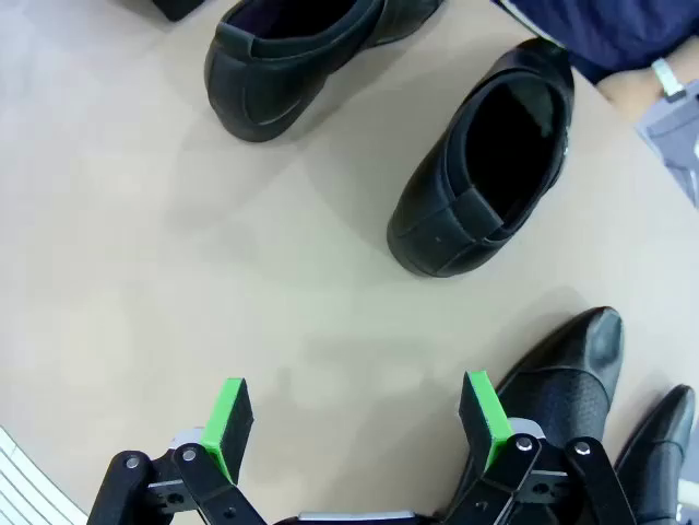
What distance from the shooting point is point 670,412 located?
10.45 inches

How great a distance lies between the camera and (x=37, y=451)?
0.690ft

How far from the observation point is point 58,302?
232 mm

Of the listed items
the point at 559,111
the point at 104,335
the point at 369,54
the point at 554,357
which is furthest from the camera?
the point at 369,54

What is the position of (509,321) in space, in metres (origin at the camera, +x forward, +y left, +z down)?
(0.280, -0.119, 0.038)

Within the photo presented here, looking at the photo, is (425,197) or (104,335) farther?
(104,335)

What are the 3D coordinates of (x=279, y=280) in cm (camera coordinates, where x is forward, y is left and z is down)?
(25.9, 4.6, 0.7)

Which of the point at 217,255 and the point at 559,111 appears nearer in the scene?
the point at 559,111

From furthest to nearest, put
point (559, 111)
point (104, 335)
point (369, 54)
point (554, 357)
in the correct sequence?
1. point (369, 54)
2. point (554, 357)
3. point (104, 335)
4. point (559, 111)

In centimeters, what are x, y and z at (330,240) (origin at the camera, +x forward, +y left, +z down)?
(26.8, 1.3, -2.0)

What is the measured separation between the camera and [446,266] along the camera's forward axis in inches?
8.96

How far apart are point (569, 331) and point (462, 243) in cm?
13.6

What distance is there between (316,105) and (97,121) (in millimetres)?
176

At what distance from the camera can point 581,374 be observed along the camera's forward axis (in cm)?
23.9

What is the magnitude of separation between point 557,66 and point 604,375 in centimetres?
25.7

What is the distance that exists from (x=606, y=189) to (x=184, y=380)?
38.9cm

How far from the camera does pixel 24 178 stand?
0.238 meters

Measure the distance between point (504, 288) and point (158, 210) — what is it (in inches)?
10.08

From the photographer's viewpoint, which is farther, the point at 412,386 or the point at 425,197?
the point at 412,386

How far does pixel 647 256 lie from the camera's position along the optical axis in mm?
314

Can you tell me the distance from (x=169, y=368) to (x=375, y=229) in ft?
0.554

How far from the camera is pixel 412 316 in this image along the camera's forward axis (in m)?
0.269

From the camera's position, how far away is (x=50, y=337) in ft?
0.744
